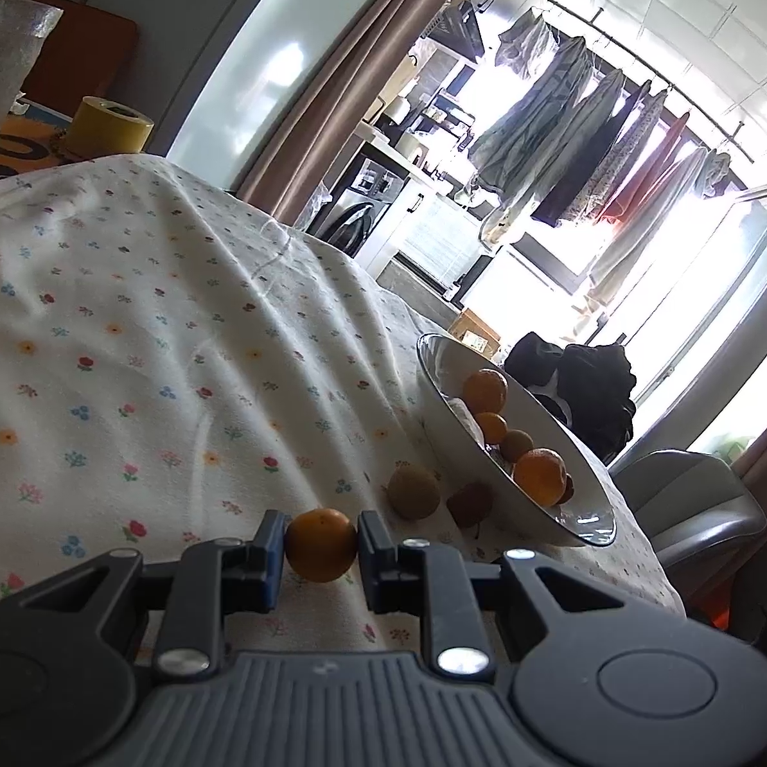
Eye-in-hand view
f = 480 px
The small orange @ (538,471), as compared with the brown fruit @ (413,491), is found further to the right in the image.
The position of the yellow tape roll @ (103,128), relative to the small orange @ (538,471) in the camera's left/right, up/down and forward/back directions, is 34 centimetres left, 29 centimetres up and 5 centimetres forward.
Horizontal move in the image needed to bring the yellow tape roll to the bowl @ (584,520): right.
the brown fruit @ (413,491) is the destination; in depth from the camera, the yellow tape roll goes closer
In image terms, the vertical direction the yellow tape roll must move to reach the bowl @ (584,520) is down.
